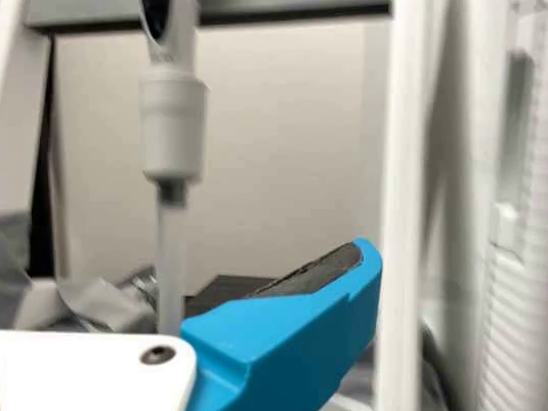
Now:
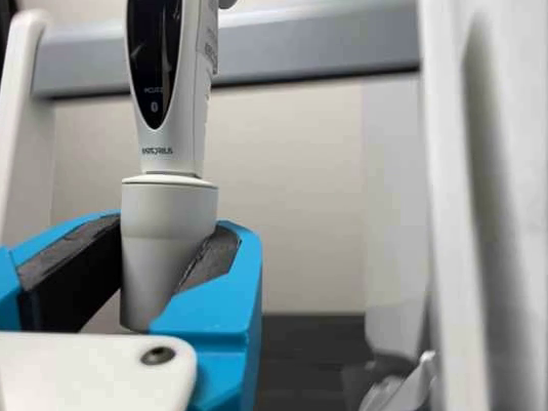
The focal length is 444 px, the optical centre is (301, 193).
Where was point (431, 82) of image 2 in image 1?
[396, 15]
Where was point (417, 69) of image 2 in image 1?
[388, 6]
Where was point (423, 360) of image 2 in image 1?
hidden
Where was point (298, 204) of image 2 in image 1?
[303, 171]
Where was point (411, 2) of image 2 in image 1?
out of view
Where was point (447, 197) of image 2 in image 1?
[400, 129]
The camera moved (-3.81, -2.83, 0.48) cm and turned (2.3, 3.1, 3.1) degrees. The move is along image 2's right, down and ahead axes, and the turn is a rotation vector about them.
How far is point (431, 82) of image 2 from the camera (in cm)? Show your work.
In image 1: (396, 15)
Lens distortion: small
Corrected for the turn = (396, 15) rotated by (-2.3, -3.1, -3.1) degrees = (361, 33)
Disparity in x = 361 − 431 = -70 px
Pixels from centre = 361 − 301 = 60 px
Depth = (focal length × move right − pixels from centre × move ahead) ÷ disparity = (444 × (-3.81) − 60 × 0.48) ÷ (-70) = (-1691.64 − 28.8) ÷ (-70) = -1720.44 ÷ (-70) = 24.6 cm
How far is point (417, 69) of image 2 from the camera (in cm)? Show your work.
In image 1: (388, 6)
Lens distortion: small
Corrected for the turn = (388, 6) rotated by (-2.3, -3.1, -3.1) degrees = (353, 24)
Disparity in x = 353 − 417 = -64 px
Pixels from centre = 353 − 301 = 52 px
Depth = (focal length × move right − pixels from centre × move ahead) ÷ disparity = (444 × (-3.81) − 52 × 0.48) ÷ (-64) = (-1691.64 − 24.96) ÷ (-64) = -1716.6 ÷ (-64) = 26.8 cm
